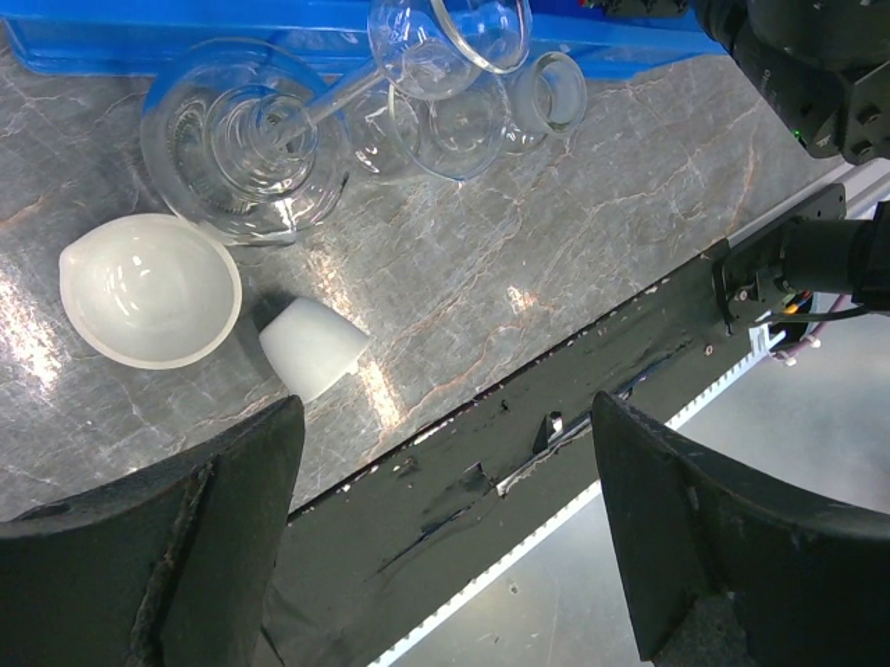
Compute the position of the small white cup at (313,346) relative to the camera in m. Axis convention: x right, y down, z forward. [-0.063, 0.005, 0.245]
